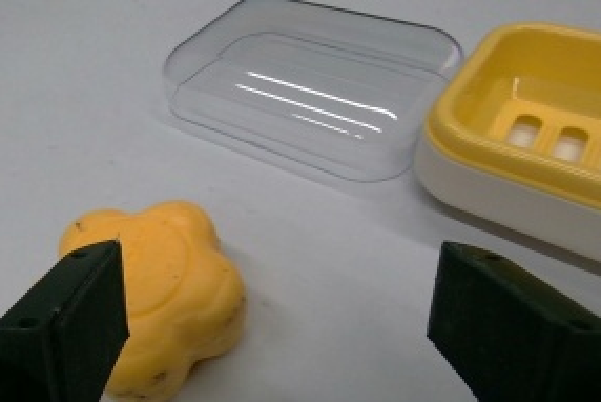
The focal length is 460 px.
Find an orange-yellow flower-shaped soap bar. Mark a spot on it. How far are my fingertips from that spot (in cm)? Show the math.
Where the fingertips would meet: pixel (275, 279), depth ≈ 11.2 cm
Orange-yellow flower-shaped soap bar: pixel (162, 302), depth ≈ 12.4 cm
Forward = object depth - fingertip depth = 12.4 - 11.2 = 1.2 cm
Right of the fingertips ≈ -2.9 cm
Down from the fingertips ≈ 0.7 cm
Distance = sqrt(forward^2 + right^2 + down^2) = sqrt(1.2^2 + (-2.9)^2 + 0.7^2) = 3.2 cm
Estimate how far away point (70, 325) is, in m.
0.07
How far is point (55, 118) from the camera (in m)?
0.24
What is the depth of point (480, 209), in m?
0.16
